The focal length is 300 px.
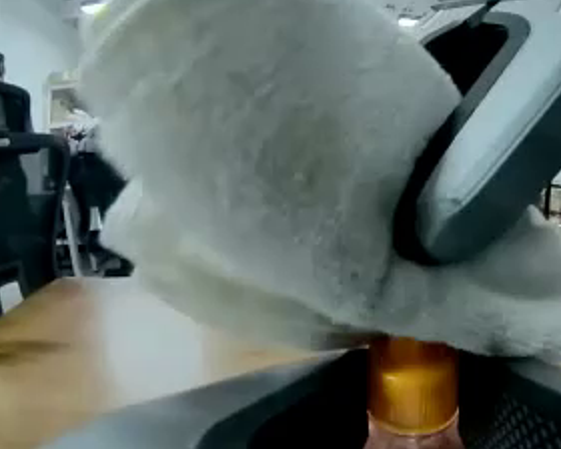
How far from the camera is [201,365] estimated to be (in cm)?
34.3

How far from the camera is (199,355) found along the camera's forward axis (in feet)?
1.192

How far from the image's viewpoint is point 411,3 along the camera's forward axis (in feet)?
9.442

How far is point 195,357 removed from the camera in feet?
1.181
